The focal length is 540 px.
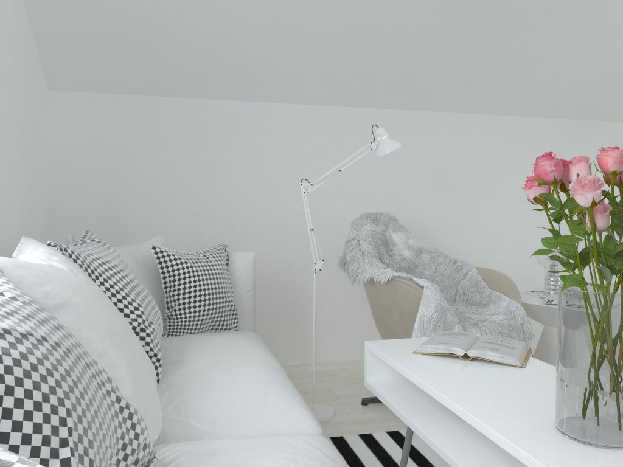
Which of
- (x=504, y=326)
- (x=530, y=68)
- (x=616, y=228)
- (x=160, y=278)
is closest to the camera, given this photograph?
(x=616, y=228)

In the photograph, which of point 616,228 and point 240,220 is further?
point 240,220

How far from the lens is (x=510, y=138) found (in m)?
3.70

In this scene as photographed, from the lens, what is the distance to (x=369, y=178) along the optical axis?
11.4ft

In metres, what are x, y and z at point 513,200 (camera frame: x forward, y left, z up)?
(3.73, -1.40, 0.23)

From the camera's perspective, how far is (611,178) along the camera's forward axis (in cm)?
110

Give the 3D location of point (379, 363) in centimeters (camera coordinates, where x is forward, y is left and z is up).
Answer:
(191, -24, -46)

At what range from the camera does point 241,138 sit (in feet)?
10.7

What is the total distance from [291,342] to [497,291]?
132 cm

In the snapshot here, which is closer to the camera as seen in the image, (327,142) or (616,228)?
(616,228)

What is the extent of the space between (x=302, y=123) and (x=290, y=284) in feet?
3.29

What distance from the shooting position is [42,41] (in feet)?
8.82

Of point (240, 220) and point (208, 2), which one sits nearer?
point (208, 2)

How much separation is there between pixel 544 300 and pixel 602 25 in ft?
5.38

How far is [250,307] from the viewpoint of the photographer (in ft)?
8.50

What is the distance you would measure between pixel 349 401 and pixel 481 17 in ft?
7.05

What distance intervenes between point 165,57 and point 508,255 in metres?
2.55

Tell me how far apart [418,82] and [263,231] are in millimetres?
1315

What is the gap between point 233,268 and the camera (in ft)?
8.40

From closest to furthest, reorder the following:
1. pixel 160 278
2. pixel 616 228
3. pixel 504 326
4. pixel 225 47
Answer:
pixel 616 228 < pixel 160 278 < pixel 504 326 < pixel 225 47

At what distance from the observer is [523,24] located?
2984 mm

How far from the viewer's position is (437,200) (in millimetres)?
3588

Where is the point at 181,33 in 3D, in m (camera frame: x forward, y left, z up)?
(2.75, 0.66, 1.02)
